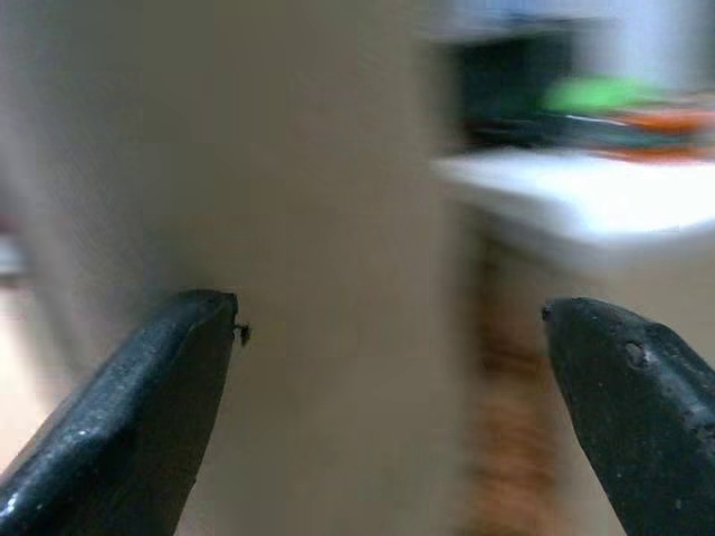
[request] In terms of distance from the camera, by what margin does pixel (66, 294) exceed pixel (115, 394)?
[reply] about 2.1 cm
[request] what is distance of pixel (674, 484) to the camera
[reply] about 6.4 cm
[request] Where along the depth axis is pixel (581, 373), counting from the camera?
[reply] about 8.7 cm
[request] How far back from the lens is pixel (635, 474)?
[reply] about 7.1 cm
